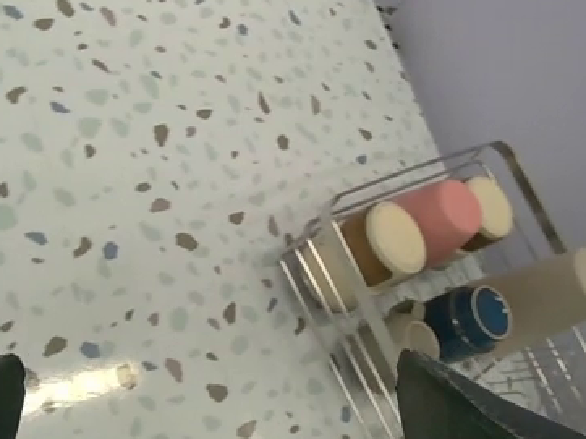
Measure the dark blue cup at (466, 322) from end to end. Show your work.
Physical span ~ 7.1 cm
Endpoints: (436, 335), (508, 305)
Apparent span = sqrt((508 - 436)**2 + (335 - 305)**2) = 78 px
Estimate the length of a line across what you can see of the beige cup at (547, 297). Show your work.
Physical span ~ 6.9 cm
Endpoints: (537, 263), (558, 332)
Apparent span = sqrt((558 - 537)**2 + (332 - 263)**2) = 72 px
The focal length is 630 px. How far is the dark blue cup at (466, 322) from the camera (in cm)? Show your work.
Depth = focal length * physical span / apparent span = 630 * 7.1 / 78 = 57.3 cm
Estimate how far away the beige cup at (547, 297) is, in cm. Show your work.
Depth = focal length * physical span / apparent span = 630 * 6.9 / 72 = 60.4 cm
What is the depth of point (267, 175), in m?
0.617
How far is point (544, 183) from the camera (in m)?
0.757
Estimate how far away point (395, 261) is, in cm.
49.9
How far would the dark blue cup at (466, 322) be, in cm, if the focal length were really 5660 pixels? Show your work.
Depth = focal length * physical span / apparent span = 5660 * 7.1 / 78 = 515.2 cm
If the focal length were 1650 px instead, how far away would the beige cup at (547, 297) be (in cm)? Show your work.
Depth = focal length * physical span / apparent span = 1650 * 6.9 / 72 = 158.1 cm
